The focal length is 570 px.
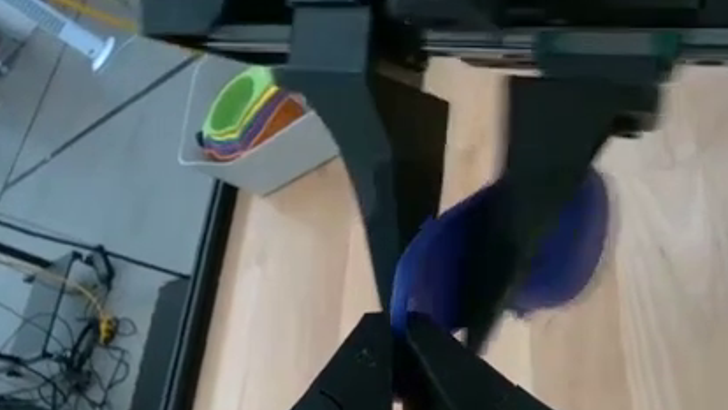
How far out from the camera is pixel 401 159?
0.148 meters

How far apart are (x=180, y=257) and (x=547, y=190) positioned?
2306mm

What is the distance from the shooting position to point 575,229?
149 millimetres

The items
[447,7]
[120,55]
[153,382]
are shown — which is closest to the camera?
[447,7]

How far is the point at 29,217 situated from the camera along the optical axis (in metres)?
3.795

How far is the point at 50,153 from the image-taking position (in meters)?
4.147

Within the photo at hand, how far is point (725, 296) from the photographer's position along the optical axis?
0.252 metres

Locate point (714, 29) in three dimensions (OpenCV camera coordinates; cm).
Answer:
(7.1, -3.5, 11.7)

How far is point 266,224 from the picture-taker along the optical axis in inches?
20.12

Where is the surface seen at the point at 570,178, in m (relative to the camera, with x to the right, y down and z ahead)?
(0.045, -0.006, 0.127)

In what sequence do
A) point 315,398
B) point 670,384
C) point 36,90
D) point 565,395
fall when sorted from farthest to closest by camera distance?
point 36,90
point 565,395
point 670,384
point 315,398

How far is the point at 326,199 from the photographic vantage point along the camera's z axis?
0.469m

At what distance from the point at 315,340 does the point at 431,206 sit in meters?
0.265

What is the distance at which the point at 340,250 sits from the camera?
0.432 m

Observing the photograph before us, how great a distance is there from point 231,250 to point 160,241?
2.068 metres

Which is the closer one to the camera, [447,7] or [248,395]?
[447,7]

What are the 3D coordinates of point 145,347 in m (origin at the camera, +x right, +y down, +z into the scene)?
(-0.841, 0.548, 2.135)

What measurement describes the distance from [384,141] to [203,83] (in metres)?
0.448

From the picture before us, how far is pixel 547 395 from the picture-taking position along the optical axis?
0.282 meters

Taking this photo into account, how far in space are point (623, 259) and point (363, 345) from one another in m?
0.243

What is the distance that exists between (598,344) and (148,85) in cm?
351.7

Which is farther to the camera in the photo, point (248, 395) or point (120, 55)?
point (120, 55)

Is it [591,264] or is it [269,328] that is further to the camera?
[269,328]
